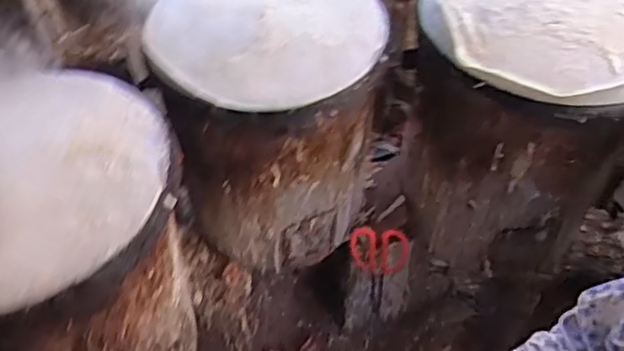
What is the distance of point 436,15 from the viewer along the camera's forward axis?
3.028 feet

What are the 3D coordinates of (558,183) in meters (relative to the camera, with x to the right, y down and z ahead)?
(0.388, 0.009, 0.995)

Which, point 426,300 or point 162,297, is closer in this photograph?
point 162,297

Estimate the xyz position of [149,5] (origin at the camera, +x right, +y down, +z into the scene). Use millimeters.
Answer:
(-283, -295, 1005)

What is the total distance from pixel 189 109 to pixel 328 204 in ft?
1.081

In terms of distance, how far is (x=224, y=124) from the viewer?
2.662 ft

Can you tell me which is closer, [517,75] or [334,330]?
[517,75]

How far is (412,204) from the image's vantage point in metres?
1.234

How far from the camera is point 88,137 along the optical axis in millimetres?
735

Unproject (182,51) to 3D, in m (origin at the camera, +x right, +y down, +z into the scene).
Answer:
(-0.191, -0.181, 0.858)

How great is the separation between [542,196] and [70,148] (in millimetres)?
732

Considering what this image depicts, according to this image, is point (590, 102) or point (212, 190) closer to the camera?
point (590, 102)

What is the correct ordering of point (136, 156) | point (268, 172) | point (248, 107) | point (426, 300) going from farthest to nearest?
point (426, 300)
point (268, 172)
point (248, 107)
point (136, 156)

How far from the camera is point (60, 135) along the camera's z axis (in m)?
0.726

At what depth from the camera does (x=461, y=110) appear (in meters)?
0.922

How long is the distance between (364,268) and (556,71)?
0.598 metres

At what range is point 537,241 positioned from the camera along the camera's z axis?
1095 millimetres

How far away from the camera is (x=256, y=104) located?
81.9cm

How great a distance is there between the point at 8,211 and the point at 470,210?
747 mm

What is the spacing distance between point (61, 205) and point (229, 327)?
600mm

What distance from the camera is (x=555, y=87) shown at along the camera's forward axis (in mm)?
845

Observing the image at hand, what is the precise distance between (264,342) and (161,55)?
33.61 inches

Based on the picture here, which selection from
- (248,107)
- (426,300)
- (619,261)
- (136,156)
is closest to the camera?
(136,156)
